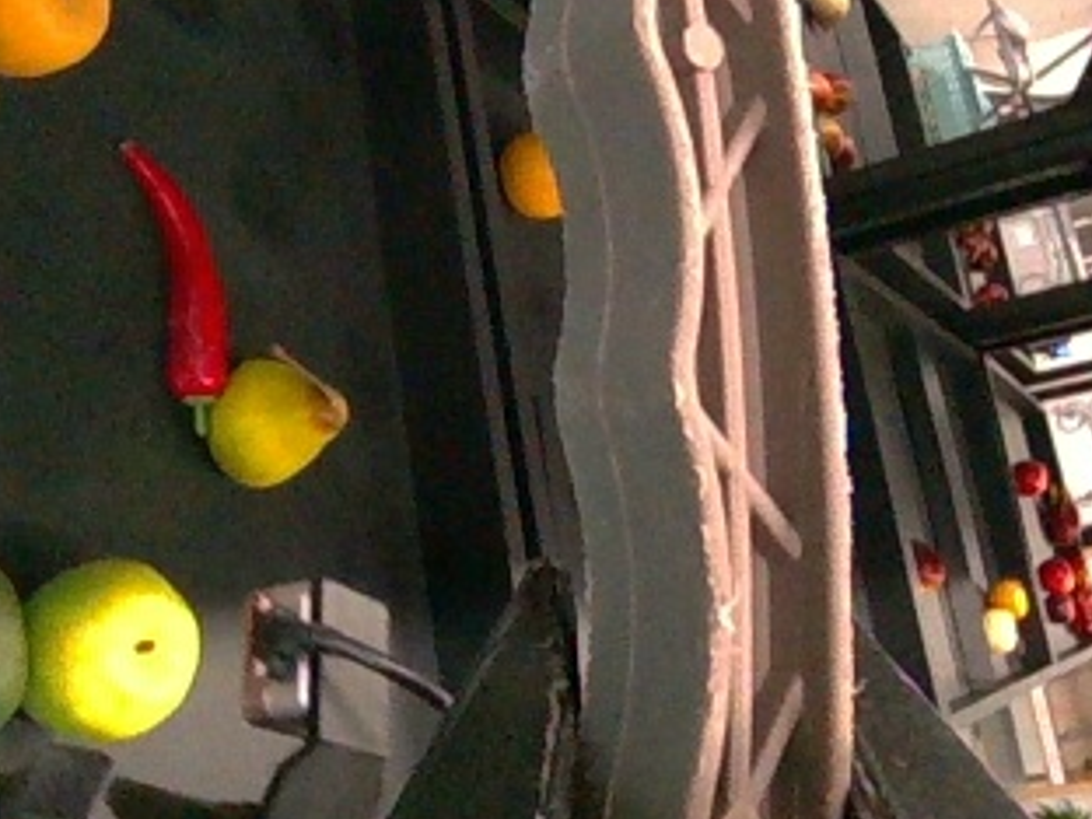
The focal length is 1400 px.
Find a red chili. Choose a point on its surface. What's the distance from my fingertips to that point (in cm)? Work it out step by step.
Where the fingertips would meet: pixel (665, 608), depth ≈ 10.2 cm
Red chili: pixel (180, 278), depth ≈ 75.9 cm
Forward = object depth - fingertip depth = 75.9 - 10.2 = 65.7 cm
Right of the fingertips ≈ -20.6 cm
Down from the fingertips ≈ -4.1 cm
Distance = sqrt(forward^2 + right^2 + down^2) = sqrt(65.7^2 + (-20.6)^2 + (-4.1)^2) = 69.0 cm
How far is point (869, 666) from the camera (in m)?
0.081
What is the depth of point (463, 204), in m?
0.962
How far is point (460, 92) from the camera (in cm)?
99.6
